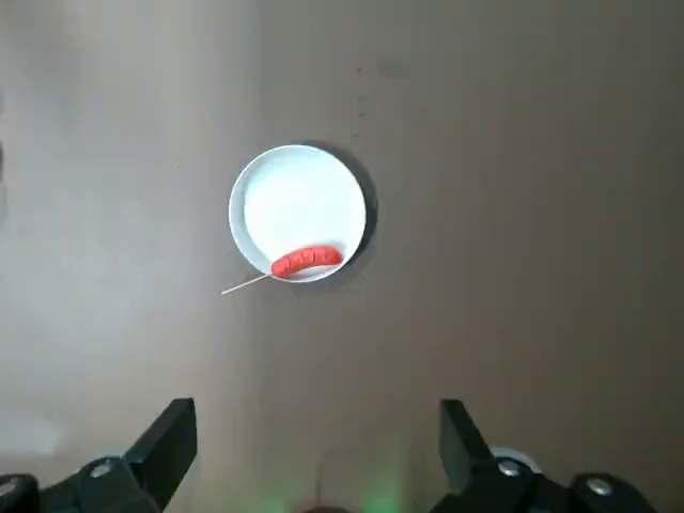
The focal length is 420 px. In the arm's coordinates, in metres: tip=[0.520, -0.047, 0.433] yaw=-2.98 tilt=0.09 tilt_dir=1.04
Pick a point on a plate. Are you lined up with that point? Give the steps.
Plate: at (295, 197)
Going straight down, the gripper lands at: (355, 242)
Gap right in the picture ≈ -0.082 m
Gap up in the picture ≈ 0.061 m
Picture right, in the arm's axes = (cos(yaw), sin(yaw)) = (cos(-2.98), sin(-2.98)) = (-0.987, -0.161)
Picture up, in the arm's axes = (-sin(yaw), cos(yaw)) = (0.161, -0.987)
Move = gap right * picture right + gap up * picture up = -0.082 * (-0.987, -0.161) + 0.061 * (0.161, -0.987) = (0.091, -0.047) m
New position = tip + move = (0.520, -0.047) + (0.091, -0.047) = (0.611, -0.094) m
Distance to move = sqrt(0.091^2 + (-0.047)^2) = 0.102 m
Lined up (within 0.02 m)? 0.102 >= 0.02, so no
